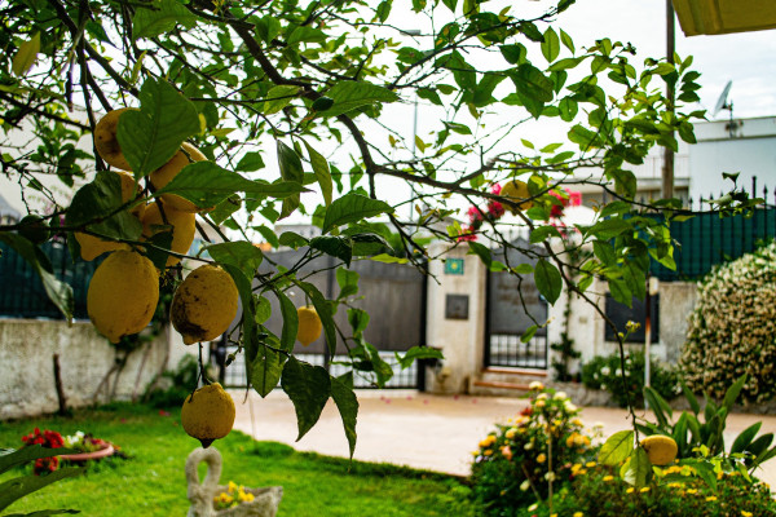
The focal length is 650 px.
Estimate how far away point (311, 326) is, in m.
1.169
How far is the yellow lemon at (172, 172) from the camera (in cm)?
64.9
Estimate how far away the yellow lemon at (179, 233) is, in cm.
68.8
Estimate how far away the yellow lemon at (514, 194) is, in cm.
164.7
